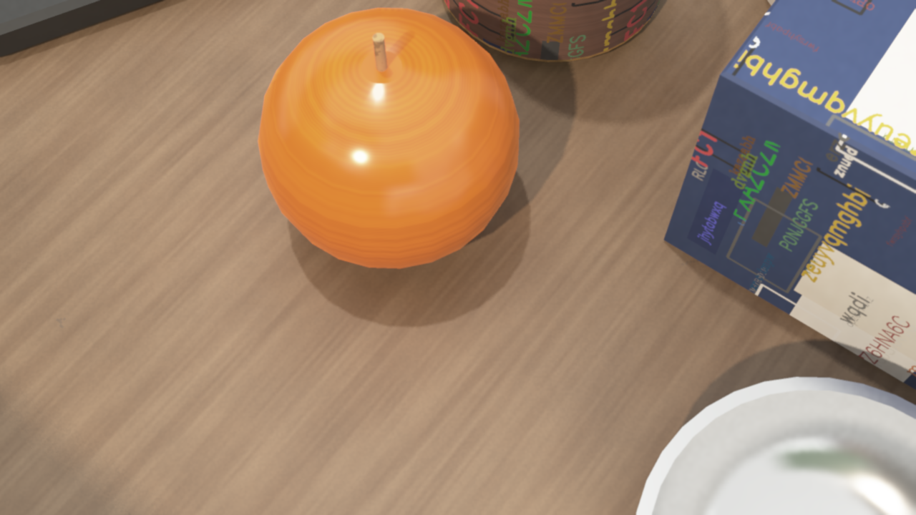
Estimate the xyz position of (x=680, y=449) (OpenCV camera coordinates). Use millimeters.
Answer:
(47, 41, 232)

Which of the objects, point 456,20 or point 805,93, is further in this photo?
point 456,20

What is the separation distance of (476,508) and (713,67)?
0.465 feet

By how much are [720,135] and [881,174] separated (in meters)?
0.035

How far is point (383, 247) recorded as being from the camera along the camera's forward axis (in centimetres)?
24.7

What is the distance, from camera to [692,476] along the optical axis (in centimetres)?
24.1

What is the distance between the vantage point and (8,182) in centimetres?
29.2

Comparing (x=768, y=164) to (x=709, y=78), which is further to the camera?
(x=709, y=78)

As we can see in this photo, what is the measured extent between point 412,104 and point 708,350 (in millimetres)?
97

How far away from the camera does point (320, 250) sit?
28.2cm

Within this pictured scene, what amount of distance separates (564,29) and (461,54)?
56 mm

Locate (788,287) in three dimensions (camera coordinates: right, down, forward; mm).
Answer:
(80, 7, 263)

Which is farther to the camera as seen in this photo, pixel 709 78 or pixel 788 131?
pixel 709 78

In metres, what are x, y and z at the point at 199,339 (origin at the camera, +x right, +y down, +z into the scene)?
(-0.064, 0.020, 0.271)

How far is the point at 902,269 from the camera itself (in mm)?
230

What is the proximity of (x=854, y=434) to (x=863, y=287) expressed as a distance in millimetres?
33

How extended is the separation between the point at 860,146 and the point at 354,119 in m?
0.103

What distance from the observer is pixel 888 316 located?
247 mm

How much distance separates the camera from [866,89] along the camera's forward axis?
21.6 centimetres

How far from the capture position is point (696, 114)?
0.300 meters

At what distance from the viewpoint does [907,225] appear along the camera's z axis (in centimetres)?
21.9
